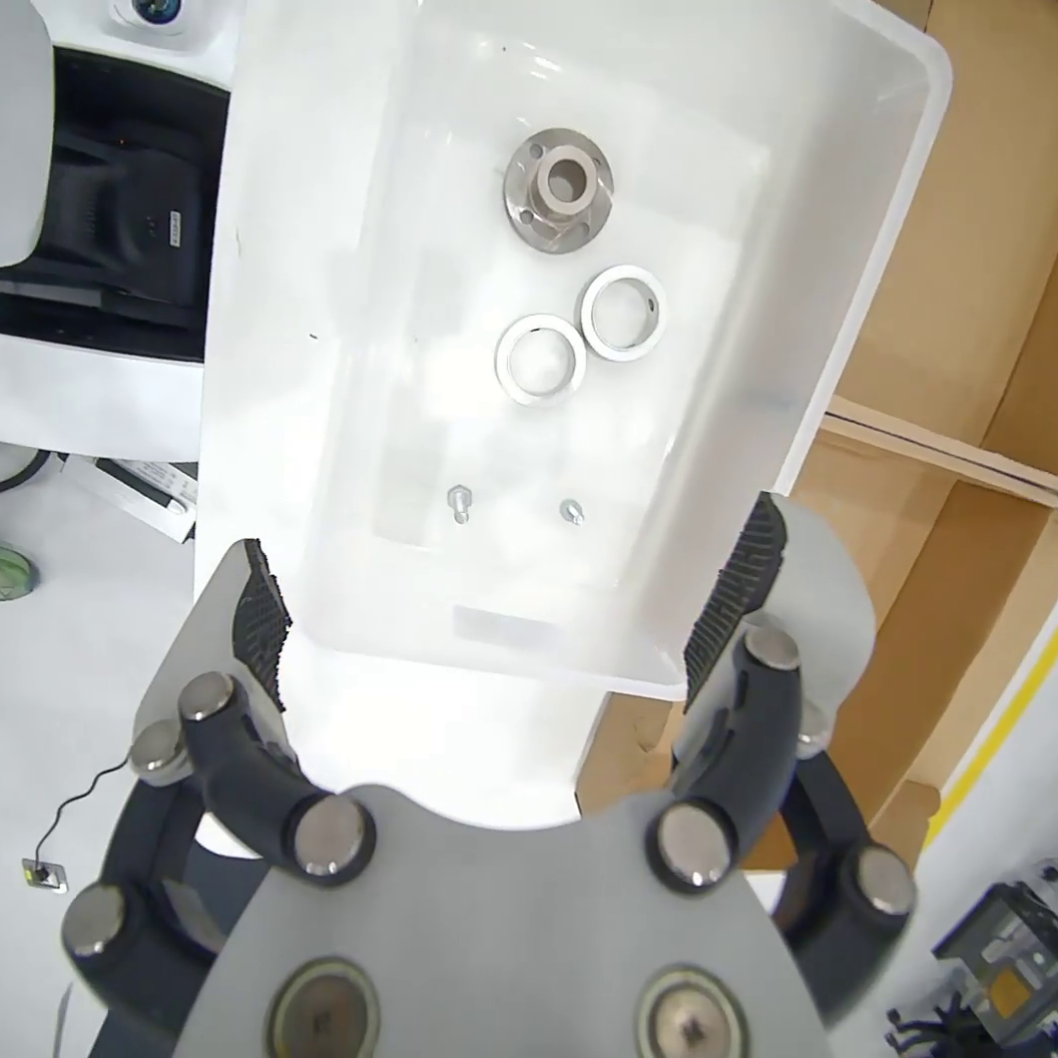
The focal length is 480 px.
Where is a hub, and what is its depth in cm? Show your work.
Location: (557, 189)
Opposite edges: (502, 191), (613, 191)
Size in pixels = 613 − 502 = 111 px
True size ≈ 5.6 cm
Depth = focal length × true size ÷ size in pixels = 480 × 5.6 ÷ 111 = 24.2 cm
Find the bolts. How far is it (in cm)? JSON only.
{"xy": [457, 499], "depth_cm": 29.1}
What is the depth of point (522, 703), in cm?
35.0
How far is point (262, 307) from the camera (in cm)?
24.8
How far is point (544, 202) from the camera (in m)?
0.226
